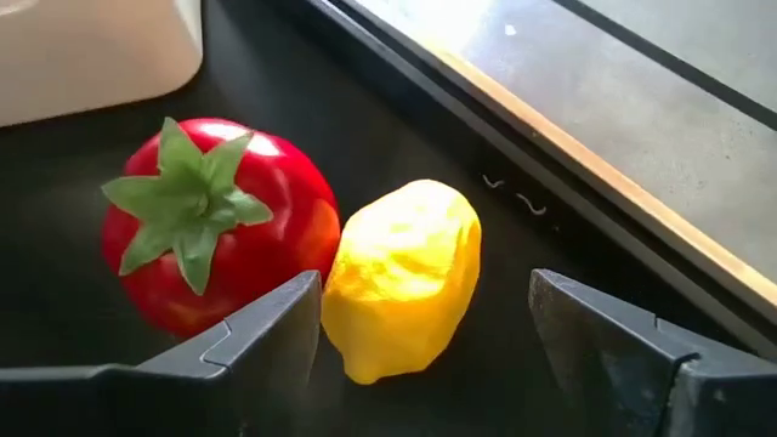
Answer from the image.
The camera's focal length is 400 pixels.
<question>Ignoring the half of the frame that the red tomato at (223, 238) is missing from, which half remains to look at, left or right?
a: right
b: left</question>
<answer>b: left</answer>
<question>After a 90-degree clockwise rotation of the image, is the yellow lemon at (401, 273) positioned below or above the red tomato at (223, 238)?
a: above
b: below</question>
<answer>b: below</answer>
